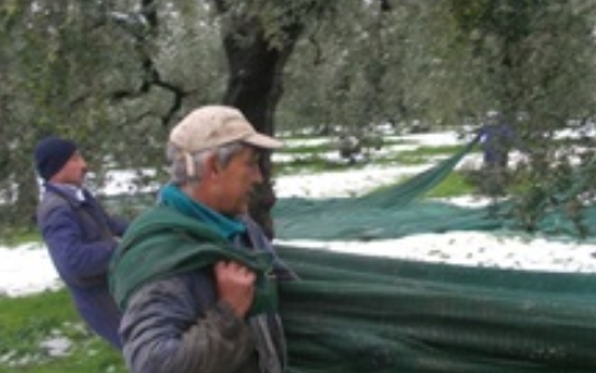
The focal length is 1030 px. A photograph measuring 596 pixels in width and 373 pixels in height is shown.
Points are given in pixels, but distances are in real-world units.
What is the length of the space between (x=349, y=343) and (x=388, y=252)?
9.18 m

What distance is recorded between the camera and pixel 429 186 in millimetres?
15296

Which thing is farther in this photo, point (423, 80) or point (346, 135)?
point (346, 135)

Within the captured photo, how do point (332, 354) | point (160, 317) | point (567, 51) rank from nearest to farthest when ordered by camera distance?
1. point (160, 317)
2. point (332, 354)
3. point (567, 51)

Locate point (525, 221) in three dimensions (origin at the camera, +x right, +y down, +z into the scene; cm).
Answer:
(141, 22, 634)

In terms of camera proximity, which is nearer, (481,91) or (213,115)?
(213,115)

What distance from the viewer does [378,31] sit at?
8.70 metres

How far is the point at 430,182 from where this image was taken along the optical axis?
1518cm

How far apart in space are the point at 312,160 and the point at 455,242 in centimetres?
1585

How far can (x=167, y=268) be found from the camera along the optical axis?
106 inches

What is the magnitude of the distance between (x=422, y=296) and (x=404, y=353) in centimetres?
22

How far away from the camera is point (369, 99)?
31.2ft

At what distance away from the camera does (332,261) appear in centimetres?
463

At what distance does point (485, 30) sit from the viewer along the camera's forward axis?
20.8 feet

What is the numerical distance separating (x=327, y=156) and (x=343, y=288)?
25.7m

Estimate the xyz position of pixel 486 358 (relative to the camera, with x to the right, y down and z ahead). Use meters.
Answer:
(0.70, 0.64, 3.82)

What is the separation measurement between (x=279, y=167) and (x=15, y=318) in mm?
16244

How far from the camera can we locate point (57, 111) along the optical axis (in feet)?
24.3

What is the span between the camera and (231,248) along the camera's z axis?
109 inches

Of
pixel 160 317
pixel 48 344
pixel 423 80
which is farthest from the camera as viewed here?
pixel 48 344

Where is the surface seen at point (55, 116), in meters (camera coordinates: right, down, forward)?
(-1.72, -0.50, 7.41)

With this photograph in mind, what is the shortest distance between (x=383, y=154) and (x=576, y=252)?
67.3 feet

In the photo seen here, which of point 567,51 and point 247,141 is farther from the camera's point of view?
point 567,51
